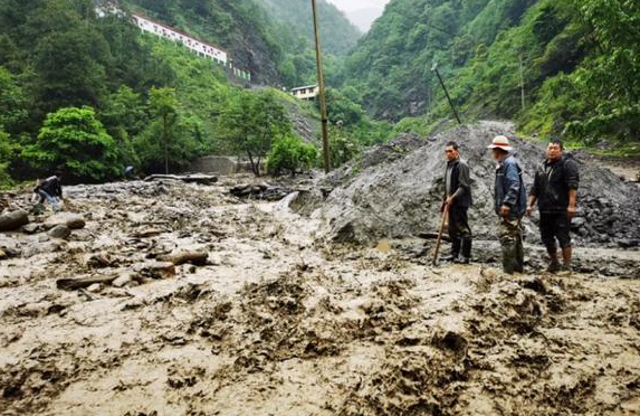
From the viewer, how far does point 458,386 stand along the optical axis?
2.48 m

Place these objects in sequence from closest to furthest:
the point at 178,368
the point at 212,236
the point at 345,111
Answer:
the point at 178,368
the point at 212,236
the point at 345,111

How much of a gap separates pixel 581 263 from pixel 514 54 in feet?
175

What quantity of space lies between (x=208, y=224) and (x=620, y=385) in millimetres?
9095

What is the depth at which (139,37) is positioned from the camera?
209 ft

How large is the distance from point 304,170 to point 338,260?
25.0m

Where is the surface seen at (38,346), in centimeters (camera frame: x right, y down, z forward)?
(-265, 130, 327)

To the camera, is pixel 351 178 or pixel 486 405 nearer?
pixel 486 405

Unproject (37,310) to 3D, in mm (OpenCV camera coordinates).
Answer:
(-3297, 1191, 4035)

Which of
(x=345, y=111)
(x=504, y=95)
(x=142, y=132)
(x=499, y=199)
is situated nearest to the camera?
(x=499, y=199)

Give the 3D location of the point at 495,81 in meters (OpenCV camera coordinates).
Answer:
(25.76, -18.66, 51.29)

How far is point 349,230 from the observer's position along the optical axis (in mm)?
7742

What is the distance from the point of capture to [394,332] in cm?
332

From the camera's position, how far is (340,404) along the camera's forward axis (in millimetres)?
2343

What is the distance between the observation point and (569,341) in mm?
3041

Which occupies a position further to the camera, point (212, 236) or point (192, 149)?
point (192, 149)

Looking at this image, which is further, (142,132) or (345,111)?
(345,111)

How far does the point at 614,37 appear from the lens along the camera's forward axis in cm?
1028

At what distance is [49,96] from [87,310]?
34410 millimetres

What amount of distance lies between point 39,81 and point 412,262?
3649 cm

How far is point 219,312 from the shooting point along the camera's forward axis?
3.87 m

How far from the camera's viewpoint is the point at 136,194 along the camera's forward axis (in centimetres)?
1639

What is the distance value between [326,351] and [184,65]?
75.4 meters
